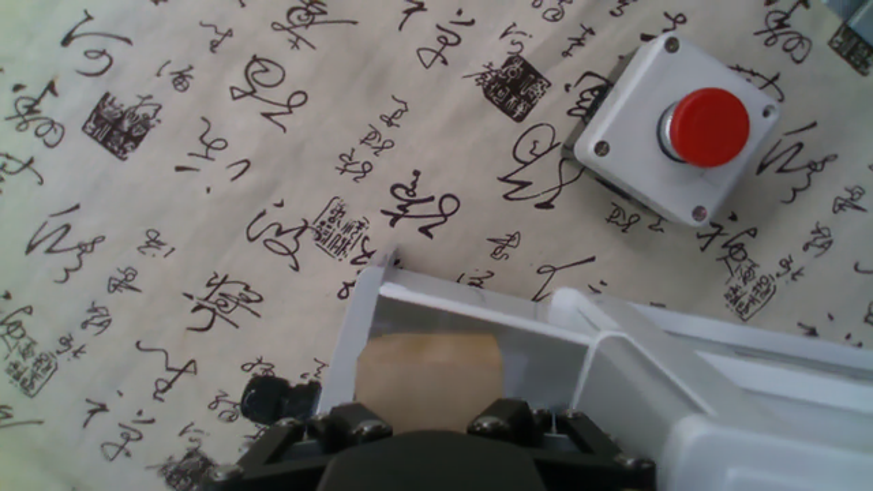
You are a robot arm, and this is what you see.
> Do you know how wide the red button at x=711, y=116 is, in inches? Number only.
1.3
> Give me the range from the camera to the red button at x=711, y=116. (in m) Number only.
0.255
